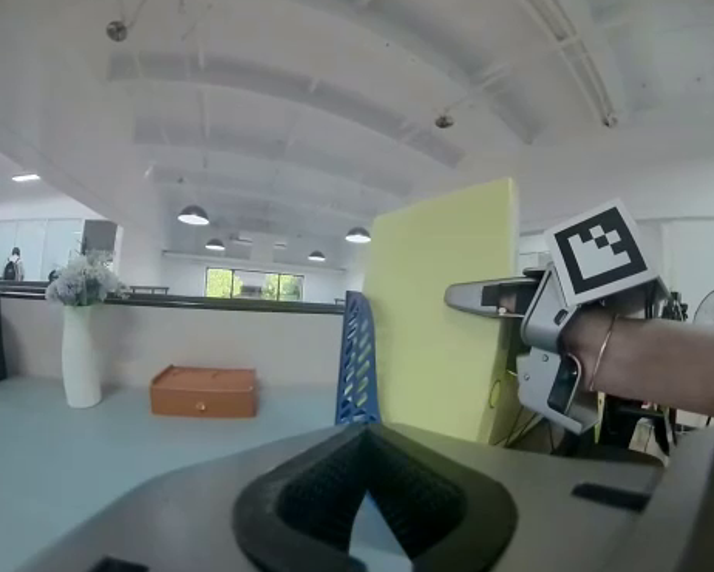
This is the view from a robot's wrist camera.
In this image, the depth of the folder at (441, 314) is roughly 25.5 centimetres.
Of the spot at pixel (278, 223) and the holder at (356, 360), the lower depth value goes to the holder at (356, 360).
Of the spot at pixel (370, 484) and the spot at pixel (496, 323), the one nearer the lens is the spot at pixel (370, 484).
